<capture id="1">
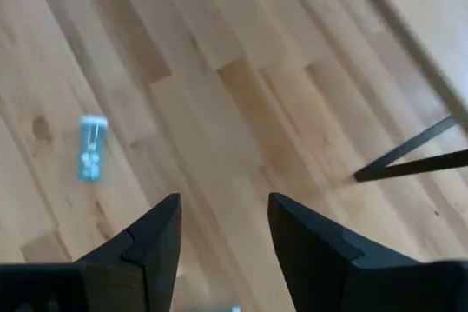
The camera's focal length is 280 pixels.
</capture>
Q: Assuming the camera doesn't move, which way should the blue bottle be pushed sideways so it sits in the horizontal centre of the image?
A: right
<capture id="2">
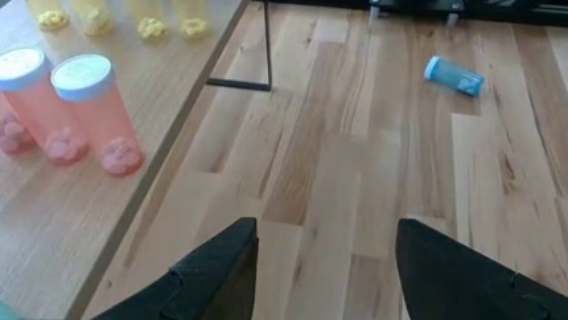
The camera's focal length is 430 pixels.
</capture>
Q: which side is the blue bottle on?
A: right
